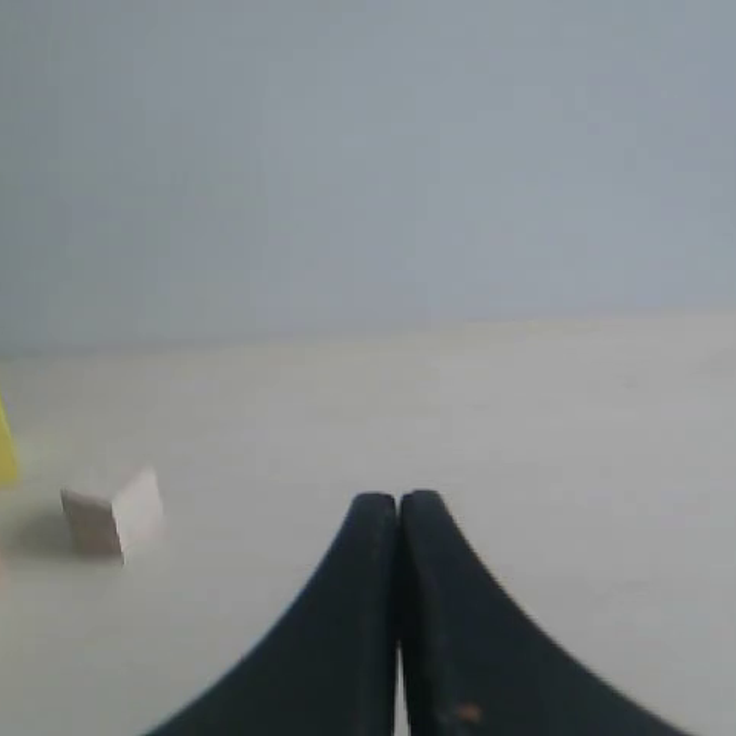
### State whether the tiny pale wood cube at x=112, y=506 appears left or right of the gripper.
left

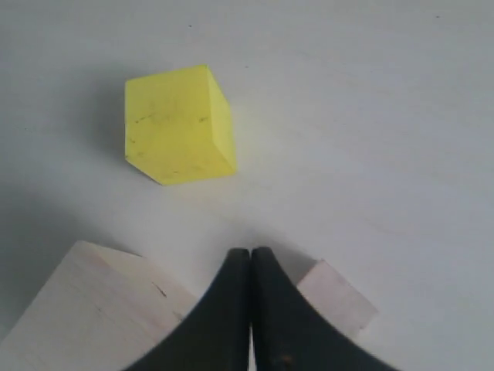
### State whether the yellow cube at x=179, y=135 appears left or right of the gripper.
left

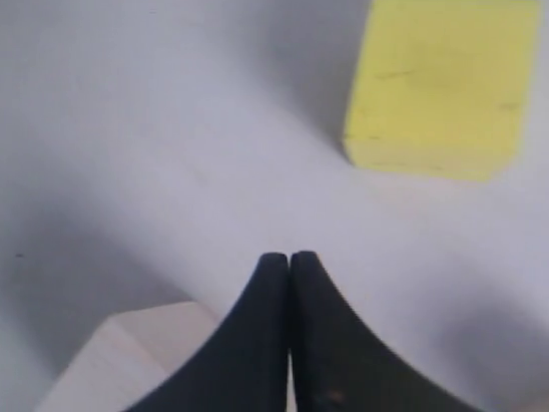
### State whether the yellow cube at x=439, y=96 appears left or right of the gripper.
right

